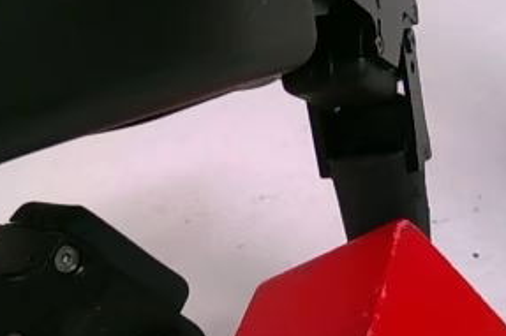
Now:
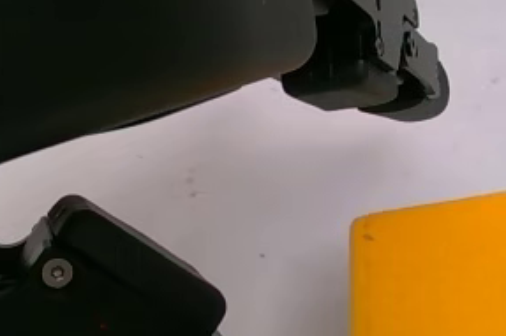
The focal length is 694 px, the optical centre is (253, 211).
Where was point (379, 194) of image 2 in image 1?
out of view
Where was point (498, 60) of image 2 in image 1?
[98, 175]
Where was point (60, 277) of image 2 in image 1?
on the gripper
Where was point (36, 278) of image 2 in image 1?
on the gripper
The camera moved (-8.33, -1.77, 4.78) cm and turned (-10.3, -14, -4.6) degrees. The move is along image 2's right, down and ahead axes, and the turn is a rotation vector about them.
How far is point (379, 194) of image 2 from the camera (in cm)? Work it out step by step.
In image 1: out of view, so can't triangulate
Depth by eye ≈ 24.1 cm
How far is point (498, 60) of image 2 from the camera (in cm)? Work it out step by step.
In image 1: (98, 175)
Lens distortion: small
Corrected for the turn = (98, 175) rotated by (10.3, 14, 4.6) degrees = (277, 44)
Parallax in x = 277 - 498 = -221 px
Pixels from centre = 277 - 253 = 24 px
Depth = (focal length · move right - pixels from centre · move ahead) / parallax = (694 · (-8.33) - 24 · 4.78) / (-221) = (-5781.02 - 114.72) / (-221) = -5895.74 / (-221) = 26.7 cm
